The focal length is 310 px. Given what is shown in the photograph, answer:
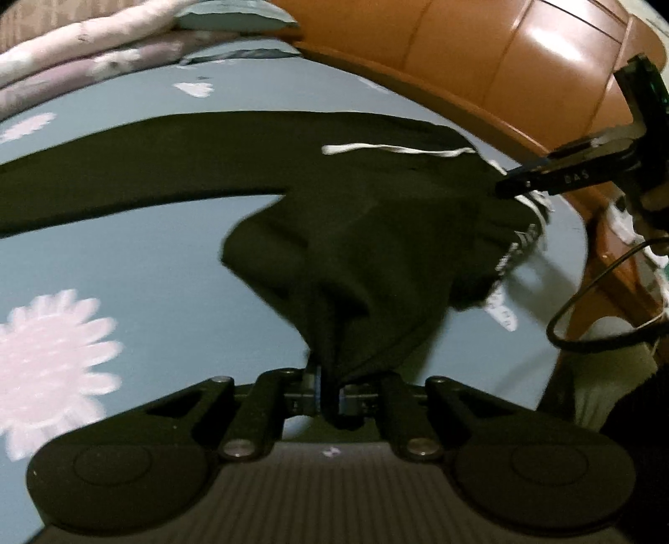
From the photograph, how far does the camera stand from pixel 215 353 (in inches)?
7.18

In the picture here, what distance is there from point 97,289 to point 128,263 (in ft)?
0.114

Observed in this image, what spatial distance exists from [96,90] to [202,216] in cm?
64.3

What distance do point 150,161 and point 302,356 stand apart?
0.921ft

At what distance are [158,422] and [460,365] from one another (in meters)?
0.213

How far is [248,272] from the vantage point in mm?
210

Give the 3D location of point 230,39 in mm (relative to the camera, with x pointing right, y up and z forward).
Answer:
(-327, 783, 748)

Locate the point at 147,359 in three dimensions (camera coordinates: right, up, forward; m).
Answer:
(-0.115, -0.050, 0.167)

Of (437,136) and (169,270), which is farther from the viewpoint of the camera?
(437,136)

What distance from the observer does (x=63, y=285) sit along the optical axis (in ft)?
0.584

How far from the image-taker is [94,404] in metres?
0.137

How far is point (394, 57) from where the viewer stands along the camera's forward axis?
698 mm

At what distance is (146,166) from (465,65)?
0.738 meters

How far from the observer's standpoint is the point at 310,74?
707 millimetres

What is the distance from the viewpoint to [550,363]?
24.1 cm

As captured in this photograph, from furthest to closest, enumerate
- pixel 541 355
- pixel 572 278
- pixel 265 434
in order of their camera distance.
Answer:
1. pixel 572 278
2. pixel 541 355
3. pixel 265 434

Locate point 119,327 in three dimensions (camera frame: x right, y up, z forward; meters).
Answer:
(-0.143, -0.032, 0.174)

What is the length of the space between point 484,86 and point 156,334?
2.647 ft

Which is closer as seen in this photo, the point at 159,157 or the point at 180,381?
the point at 180,381

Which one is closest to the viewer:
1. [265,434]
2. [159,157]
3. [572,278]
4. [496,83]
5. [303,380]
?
[265,434]

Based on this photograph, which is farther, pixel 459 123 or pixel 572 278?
pixel 459 123

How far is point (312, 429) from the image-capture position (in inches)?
6.28

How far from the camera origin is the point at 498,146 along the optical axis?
616 mm
